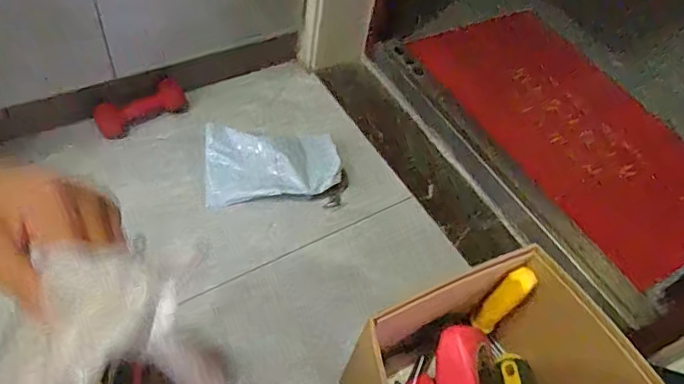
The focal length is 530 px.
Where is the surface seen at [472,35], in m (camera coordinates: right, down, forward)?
(0.358, -0.432, 1.461)

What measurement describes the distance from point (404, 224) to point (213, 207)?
1.248ft

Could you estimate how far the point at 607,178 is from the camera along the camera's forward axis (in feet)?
4.252

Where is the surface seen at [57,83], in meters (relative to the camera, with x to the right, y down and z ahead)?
(-0.499, -0.190, 0.932)

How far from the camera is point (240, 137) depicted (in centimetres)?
106.9

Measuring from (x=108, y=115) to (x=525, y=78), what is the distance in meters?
1.040

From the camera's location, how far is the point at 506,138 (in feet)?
4.850

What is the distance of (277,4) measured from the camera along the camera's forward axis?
1.139 metres

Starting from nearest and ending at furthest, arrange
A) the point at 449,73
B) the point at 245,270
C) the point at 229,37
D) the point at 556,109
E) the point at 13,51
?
the point at 13,51 < the point at 245,270 < the point at 229,37 < the point at 556,109 < the point at 449,73

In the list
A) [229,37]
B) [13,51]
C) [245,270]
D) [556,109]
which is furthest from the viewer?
[556,109]

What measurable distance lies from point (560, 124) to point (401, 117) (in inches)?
16.84

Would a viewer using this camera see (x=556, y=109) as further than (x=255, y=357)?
Yes

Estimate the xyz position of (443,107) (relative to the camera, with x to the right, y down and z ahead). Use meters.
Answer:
(0.240, -0.200, 1.254)

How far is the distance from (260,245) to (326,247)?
12.4 cm

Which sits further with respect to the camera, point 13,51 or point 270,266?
point 270,266

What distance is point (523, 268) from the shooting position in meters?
0.364

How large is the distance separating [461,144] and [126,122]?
758mm

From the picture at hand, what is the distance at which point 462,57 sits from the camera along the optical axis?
4.907ft

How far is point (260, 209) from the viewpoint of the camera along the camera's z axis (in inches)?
41.28

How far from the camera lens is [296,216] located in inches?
41.05

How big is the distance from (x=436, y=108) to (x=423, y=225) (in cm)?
34.4

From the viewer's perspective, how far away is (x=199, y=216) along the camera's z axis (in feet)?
3.420

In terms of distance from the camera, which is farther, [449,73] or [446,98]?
[449,73]
